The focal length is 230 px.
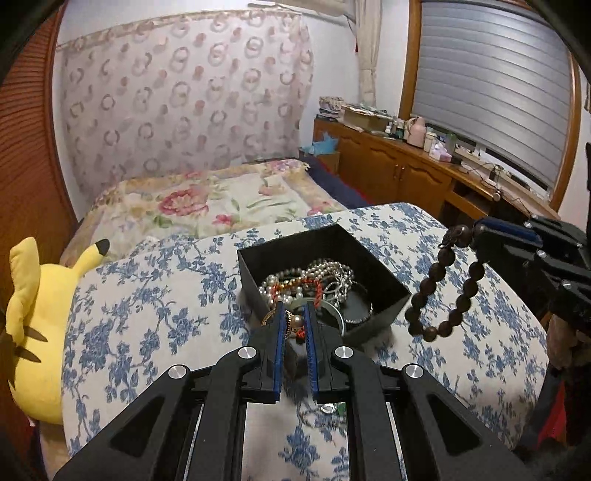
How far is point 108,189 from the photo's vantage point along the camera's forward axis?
933 mm

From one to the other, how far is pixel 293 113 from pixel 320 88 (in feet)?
1.354

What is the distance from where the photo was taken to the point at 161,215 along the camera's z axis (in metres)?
0.862

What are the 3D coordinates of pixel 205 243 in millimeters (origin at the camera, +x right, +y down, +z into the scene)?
(-131, -12, 314)

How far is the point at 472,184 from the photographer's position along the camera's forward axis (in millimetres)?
938

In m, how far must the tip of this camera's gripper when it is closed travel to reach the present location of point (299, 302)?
0.102

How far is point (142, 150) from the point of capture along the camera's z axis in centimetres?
145.1

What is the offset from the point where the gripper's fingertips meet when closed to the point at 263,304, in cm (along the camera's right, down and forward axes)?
(-2.7, 1.0, 5.9)

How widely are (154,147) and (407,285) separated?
2.025 m

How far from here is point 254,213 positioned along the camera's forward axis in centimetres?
92.9

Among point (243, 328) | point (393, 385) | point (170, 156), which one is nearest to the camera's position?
point (393, 385)

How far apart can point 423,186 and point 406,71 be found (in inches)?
44.24

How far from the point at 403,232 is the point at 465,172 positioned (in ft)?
4.118

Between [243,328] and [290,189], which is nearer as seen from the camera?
[243,328]

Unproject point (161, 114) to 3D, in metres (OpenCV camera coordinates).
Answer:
(-1.082, -1.110, 1.364)

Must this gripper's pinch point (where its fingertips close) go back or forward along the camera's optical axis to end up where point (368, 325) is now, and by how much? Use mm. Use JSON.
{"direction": "forward", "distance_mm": 46}

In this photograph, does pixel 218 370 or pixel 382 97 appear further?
pixel 382 97

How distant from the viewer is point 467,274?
30.7cm

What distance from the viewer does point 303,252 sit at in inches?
10.62

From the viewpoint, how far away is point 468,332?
0.724 ft

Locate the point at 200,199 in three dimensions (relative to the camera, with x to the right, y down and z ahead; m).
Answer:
(-0.449, -0.249, 0.997)

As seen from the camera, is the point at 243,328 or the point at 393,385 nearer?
the point at 393,385

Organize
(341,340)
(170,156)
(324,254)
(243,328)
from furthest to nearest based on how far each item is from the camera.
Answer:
(170,156)
(324,254)
(243,328)
(341,340)

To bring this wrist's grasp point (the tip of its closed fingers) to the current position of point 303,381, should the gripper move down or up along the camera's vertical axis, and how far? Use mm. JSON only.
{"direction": "down", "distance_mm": 82}

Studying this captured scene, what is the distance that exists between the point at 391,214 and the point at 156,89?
1.939 metres

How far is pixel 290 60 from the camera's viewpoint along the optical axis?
1511 millimetres

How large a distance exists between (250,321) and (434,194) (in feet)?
4.552
